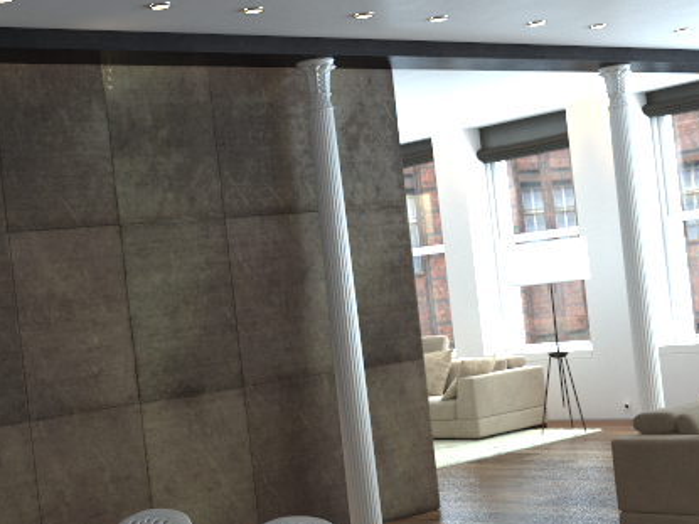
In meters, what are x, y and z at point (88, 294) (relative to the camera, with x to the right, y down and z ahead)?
(-1.43, 0.17, 8.10)

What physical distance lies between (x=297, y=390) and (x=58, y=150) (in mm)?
2131

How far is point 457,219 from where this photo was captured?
609 inches

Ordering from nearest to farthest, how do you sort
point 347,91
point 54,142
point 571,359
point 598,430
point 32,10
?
1. point 32,10
2. point 54,142
3. point 347,91
4. point 598,430
5. point 571,359

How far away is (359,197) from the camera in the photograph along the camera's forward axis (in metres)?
9.57

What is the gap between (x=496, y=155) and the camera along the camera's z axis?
15.3 meters

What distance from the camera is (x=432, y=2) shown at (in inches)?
323

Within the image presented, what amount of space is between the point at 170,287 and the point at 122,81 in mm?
1193

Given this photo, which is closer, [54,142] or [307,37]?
[54,142]

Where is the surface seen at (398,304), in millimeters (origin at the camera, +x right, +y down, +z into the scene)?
(312, 275, 9725)

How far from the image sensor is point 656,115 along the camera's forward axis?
1398 centimetres

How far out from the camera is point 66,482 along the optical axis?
7.89 m

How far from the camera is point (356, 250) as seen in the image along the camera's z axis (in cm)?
952

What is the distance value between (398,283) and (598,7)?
2.13 meters

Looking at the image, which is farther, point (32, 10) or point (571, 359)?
point (571, 359)

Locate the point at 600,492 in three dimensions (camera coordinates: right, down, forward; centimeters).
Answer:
(163, 151, 984)

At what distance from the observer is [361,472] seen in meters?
8.97

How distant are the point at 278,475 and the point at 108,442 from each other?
124 cm

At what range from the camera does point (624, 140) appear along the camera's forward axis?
36.2ft

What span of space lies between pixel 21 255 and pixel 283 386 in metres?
1.95

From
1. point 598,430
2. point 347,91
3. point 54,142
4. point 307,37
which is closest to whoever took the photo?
point 54,142

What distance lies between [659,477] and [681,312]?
21.8ft

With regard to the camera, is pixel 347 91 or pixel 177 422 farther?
pixel 347 91
